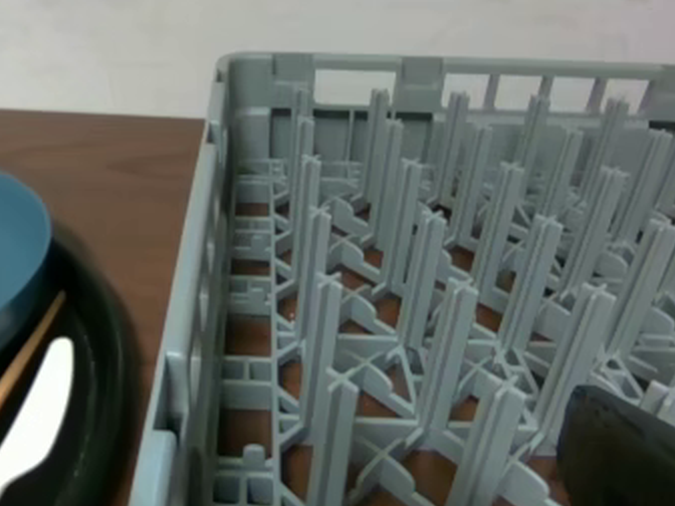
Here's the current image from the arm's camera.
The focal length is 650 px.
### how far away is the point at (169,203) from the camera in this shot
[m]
0.474 m

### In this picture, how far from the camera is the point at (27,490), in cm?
25.9 cm

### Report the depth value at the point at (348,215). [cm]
45.4 cm

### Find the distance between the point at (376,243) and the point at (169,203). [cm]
15.5 cm

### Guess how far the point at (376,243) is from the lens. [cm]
44.6 cm

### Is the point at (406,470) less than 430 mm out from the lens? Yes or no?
yes

